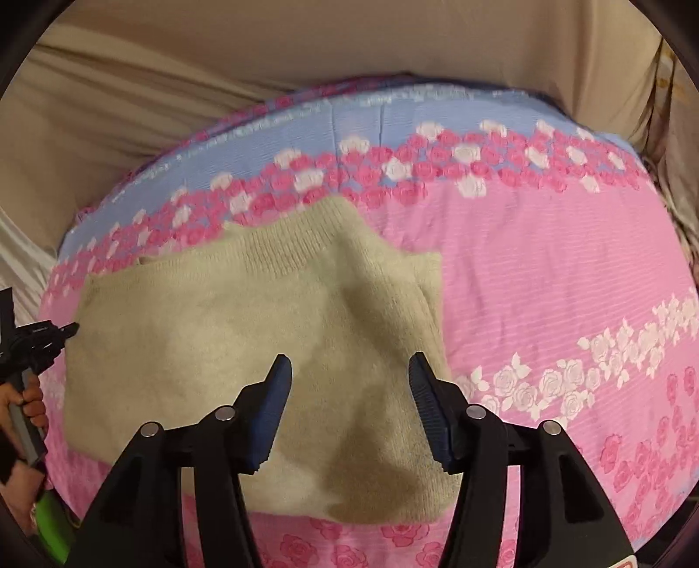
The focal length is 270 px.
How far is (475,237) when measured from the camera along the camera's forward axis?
9.20 inches

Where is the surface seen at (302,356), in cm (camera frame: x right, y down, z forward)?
(-3.4, 4.4, 18.7)

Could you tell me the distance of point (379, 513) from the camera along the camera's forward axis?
0.136 m

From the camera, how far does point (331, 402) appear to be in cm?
17.0

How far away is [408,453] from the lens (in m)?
0.144

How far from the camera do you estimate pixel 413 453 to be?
0.143 meters

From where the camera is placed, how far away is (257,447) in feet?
0.232

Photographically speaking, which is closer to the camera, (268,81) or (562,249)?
(562,249)

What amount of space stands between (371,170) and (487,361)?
0.776ft

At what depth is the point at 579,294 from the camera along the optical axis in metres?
0.190

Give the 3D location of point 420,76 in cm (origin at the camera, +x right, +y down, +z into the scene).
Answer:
(12.3, -38.5, 35.3)

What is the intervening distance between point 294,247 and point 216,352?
10.9cm

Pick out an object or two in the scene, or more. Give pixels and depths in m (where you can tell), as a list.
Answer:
- sweater [219,323]: 0.209 m
- pink sheet [546,271]: 0.207 m
- blue band [306,131]

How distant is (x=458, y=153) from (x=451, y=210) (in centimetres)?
9.8

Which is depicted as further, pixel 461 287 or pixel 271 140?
pixel 271 140

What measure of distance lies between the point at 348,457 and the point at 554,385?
0.565ft

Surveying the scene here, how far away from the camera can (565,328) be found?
18.2 cm

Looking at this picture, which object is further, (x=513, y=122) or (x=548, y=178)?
(x=513, y=122)
